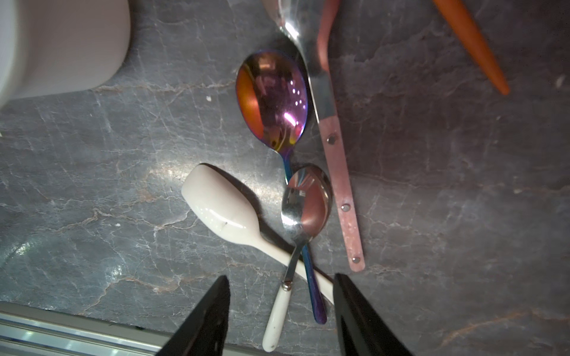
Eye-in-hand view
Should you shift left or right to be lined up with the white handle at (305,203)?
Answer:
I'd say right.
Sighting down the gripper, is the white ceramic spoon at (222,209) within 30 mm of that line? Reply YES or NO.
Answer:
NO
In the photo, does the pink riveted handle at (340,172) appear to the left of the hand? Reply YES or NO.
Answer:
NO
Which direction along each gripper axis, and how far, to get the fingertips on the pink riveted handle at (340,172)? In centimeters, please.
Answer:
Move 3.6 cm right, 3.3 cm up and 5.3 cm forward.
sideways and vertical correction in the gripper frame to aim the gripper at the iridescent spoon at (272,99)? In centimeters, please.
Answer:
To center the iridescent spoon at (272,99) on the tool axis, the gripper moves 0.6 cm left and 7.4 cm up.
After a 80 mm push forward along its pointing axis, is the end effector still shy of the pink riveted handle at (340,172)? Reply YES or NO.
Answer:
NO
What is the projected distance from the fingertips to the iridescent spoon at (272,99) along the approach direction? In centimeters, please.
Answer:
It's 4.7 cm.
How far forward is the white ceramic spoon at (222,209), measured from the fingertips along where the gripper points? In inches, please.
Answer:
1.9 in.
